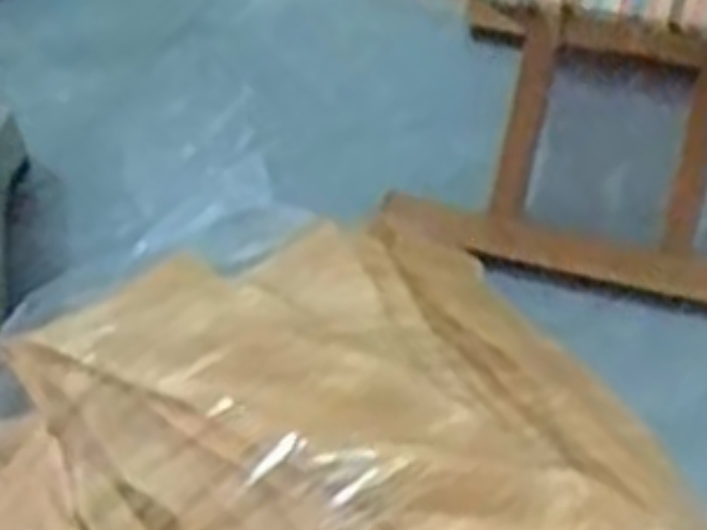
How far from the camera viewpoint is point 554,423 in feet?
2.238

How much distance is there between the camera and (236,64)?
1.092 meters

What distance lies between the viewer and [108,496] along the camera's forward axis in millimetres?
681

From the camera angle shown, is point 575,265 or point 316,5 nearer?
point 575,265

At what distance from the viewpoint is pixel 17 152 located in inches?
40.47

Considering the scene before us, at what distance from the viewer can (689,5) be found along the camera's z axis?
80.5 cm

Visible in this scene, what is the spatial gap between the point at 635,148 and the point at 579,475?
1.445ft

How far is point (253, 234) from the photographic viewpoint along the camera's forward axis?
0.777 m

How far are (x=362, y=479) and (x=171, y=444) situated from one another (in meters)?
0.098

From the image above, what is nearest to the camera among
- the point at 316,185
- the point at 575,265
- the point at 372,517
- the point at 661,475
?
the point at 372,517

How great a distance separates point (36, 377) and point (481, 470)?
220 mm

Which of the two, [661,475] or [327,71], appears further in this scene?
[327,71]

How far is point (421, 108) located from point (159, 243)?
0.384m

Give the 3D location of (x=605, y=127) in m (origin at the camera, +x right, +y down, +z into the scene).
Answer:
(0.171, -0.094, 1.032)

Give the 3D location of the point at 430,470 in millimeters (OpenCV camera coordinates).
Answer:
(32, 85, 631)

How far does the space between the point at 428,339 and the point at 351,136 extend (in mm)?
415

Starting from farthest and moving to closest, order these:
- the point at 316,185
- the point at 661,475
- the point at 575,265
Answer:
the point at 316,185, the point at 575,265, the point at 661,475

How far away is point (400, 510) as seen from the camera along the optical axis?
24.22 inches

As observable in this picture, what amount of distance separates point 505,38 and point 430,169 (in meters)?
0.113

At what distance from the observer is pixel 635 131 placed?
103.6 cm

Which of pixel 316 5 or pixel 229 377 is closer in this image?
pixel 229 377

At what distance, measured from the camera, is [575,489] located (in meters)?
0.637

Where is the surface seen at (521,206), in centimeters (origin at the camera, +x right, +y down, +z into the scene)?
(11.1, -3.9, 100.5)
